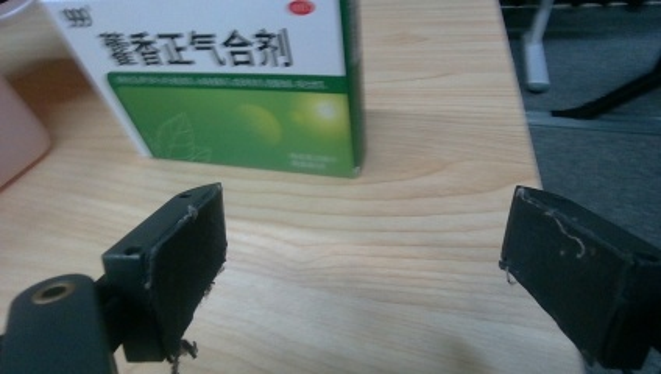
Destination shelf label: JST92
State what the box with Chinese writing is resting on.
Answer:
The box is resting on a light wood-grain table.
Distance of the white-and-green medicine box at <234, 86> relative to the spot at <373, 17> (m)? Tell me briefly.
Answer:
Roughly 0.254 metres in a straight line.
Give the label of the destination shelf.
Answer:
JST92
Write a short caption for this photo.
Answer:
A gripper's two black fingers reach toward a green and white medicine box on a wooden table.
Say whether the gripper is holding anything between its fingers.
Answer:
No, nothing is held.
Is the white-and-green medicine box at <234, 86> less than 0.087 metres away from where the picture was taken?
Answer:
No.
